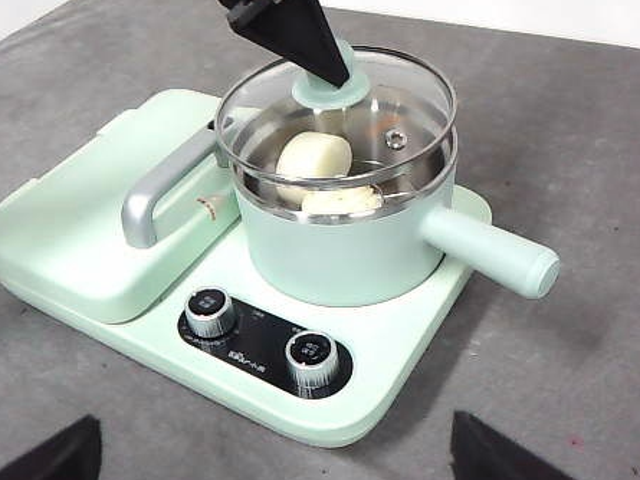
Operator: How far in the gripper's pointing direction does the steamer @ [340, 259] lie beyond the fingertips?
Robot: About 0.30 metres.
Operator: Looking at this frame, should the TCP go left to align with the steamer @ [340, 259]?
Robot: No.
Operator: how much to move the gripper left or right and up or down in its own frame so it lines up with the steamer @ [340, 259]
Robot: Right 0.04 metres; down 0.07 metres.
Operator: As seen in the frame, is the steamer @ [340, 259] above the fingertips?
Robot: Yes.
